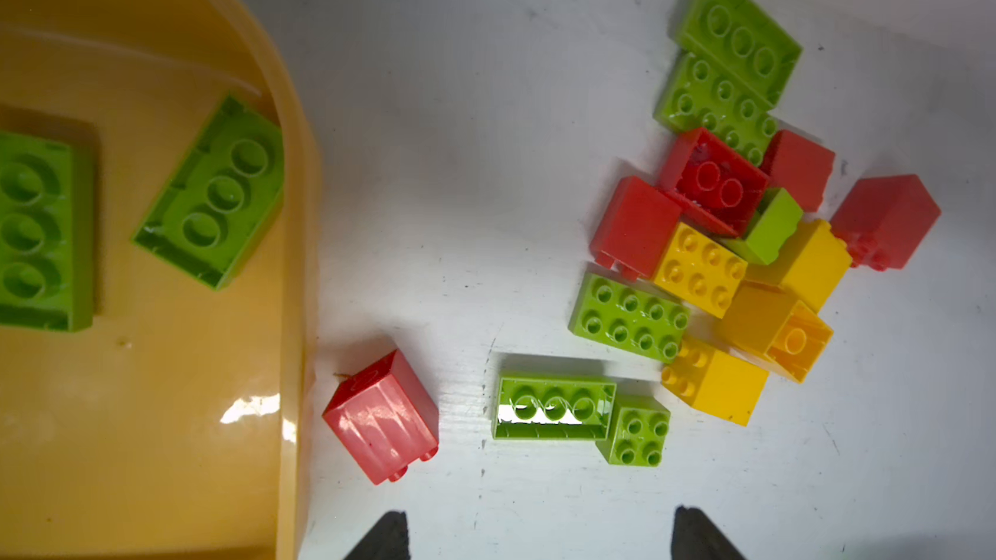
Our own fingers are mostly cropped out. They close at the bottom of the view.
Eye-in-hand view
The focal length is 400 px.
What's the distance to the shallow yellow-orange plastic tray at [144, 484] from the camera position (millimetres)? In this image, the depth of the shallow yellow-orange plastic tray is roughly 175 mm.
How far ahead of the fingertips, along the approach axis, is the lime green lego at [206, 223] (millimetres)? Along the gripper's pointing direction, the lime green lego at [206, 223] lies ahead of the fingertips by 93 mm.
How far do I shift left or right to line up with the lime green lego at [206, 223] (millimetres)? Laterally, the lime green lego at [206, 223] lies away from the gripper tips by 130 mm to the left.
Tell the distance of the fingers tips to the chunky red plastic brick at [380, 415]. Give it in millimetres. Measured from the fingertips, the chunky red plastic brick at [380, 415] is 100 mm away.
